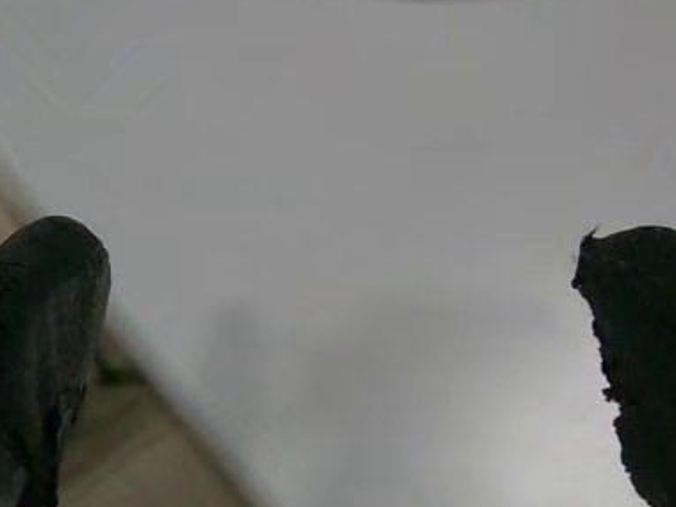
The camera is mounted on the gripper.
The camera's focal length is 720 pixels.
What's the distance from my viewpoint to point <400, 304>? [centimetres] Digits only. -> 21.6
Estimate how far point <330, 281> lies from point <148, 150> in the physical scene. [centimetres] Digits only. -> 10.7
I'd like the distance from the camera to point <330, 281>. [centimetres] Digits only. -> 22.5
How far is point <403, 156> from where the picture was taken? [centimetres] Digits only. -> 26.5
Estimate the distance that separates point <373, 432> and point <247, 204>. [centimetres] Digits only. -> 10.0
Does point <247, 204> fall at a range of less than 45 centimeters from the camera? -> yes
